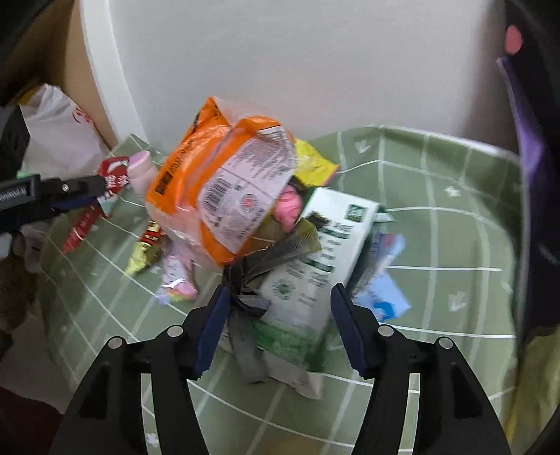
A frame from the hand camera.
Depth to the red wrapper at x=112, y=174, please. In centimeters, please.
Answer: 14.8 cm
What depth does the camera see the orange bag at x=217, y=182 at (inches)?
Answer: 7.3 in
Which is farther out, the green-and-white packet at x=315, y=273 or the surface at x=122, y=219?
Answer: the surface at x=122, y=219
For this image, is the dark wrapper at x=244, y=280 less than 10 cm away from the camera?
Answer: no
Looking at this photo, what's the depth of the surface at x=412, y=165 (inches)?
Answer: 6.9 in
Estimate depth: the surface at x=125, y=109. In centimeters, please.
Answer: 27.8 cm
